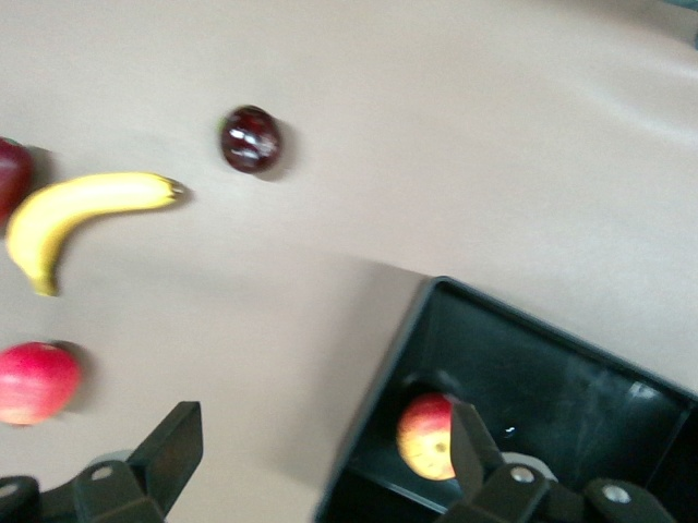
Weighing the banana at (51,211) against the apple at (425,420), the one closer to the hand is the apple.
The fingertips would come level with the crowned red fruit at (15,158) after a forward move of 257 mm.
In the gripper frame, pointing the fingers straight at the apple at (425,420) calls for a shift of 75 mm right and 94 mm down.
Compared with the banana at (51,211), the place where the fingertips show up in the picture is lower.
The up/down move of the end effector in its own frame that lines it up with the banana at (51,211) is 93 mm up.
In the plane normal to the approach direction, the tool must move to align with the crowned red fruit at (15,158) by 318 mm left and 145 mm up.
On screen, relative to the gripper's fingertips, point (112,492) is lower.
